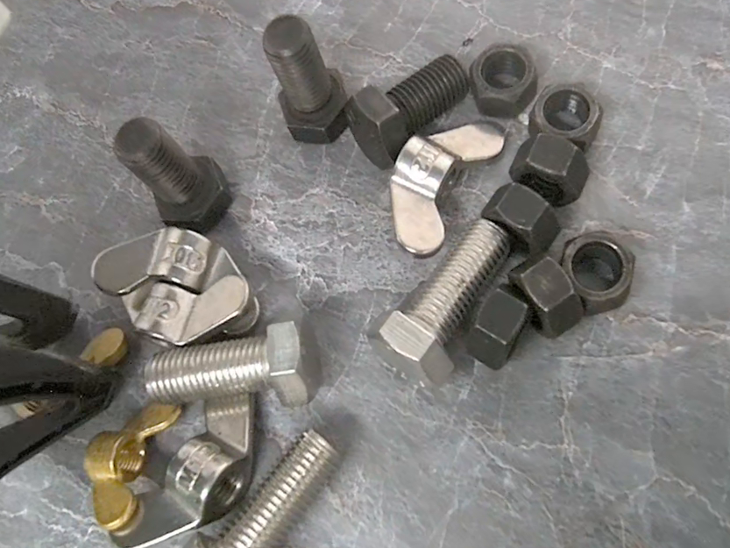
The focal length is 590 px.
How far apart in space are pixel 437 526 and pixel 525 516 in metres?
0.025

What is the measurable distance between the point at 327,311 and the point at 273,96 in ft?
0.278

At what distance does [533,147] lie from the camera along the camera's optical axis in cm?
17.9

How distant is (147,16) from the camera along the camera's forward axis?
25.7 centimetres

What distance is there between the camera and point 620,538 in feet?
0.516

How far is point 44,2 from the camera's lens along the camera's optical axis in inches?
10.72

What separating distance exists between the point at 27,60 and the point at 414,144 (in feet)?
0.590

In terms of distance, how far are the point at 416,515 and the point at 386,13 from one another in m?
0.172

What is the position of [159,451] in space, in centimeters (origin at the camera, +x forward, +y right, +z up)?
(19.3, -6.5, -5.4)

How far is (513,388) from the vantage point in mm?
176

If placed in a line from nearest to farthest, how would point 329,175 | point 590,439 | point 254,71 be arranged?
1. point 590,439
2. point 329,175
3. point 254,71

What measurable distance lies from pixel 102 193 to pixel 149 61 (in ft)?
0.182

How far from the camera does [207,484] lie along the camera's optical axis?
0.167 metres

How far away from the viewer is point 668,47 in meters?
0.203

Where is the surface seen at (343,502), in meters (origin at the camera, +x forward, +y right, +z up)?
(0.176, -0.006, -0.064)

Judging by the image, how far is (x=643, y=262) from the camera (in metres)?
0.181

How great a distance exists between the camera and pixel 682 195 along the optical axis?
185 millimetres

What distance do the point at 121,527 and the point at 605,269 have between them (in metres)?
0.159

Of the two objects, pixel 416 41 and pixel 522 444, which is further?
pixel 416 41

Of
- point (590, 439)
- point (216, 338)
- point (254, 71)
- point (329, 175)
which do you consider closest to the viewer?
point (590, 439)

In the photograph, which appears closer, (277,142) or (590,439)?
(590,439)

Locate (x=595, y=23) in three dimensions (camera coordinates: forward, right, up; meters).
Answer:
(0.212, 0.084, 0.084)

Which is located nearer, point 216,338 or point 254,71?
point 216,338
